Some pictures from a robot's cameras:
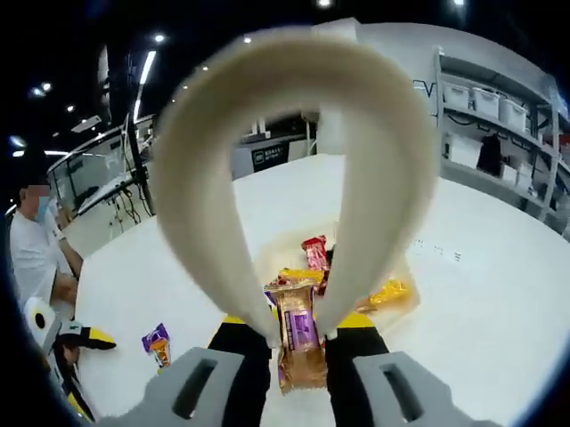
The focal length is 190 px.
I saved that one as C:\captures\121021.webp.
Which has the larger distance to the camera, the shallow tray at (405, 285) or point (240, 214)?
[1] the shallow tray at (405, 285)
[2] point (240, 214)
2
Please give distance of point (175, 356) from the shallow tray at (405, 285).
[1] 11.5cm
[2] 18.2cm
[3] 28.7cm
3
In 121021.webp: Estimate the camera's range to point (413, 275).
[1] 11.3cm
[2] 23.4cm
2
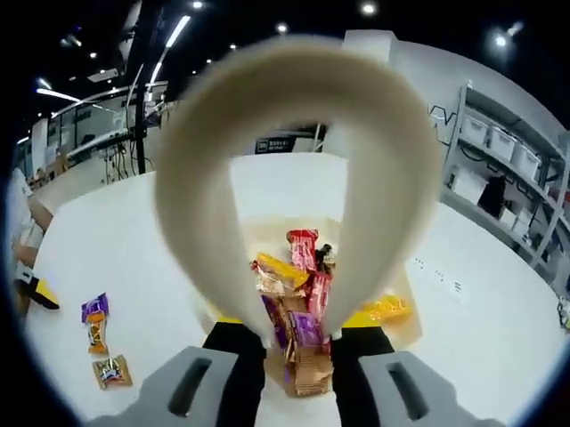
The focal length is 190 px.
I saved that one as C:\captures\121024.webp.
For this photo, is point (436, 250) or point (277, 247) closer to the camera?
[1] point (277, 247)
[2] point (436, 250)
1
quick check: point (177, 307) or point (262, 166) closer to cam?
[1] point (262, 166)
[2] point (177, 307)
2
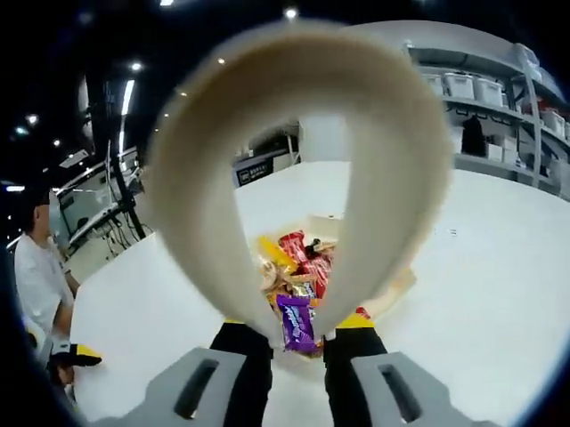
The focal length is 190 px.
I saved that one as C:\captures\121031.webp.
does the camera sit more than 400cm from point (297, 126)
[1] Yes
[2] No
2
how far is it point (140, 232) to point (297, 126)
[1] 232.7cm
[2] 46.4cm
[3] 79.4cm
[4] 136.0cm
1
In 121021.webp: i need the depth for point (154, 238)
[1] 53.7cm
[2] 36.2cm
2
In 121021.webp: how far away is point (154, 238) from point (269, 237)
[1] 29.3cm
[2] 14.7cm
1
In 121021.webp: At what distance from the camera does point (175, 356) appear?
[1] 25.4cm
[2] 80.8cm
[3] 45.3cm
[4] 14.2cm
4
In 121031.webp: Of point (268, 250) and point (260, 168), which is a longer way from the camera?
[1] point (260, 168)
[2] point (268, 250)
1
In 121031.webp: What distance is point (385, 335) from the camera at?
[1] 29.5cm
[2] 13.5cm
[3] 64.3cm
2
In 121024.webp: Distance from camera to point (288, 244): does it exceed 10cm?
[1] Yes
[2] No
1
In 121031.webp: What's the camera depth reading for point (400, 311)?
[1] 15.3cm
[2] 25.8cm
1
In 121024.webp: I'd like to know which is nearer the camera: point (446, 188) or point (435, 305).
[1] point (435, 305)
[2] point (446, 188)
1
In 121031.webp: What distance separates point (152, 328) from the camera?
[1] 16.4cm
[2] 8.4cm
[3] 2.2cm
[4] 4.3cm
1
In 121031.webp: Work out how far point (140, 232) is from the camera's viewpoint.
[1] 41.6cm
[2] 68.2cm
2
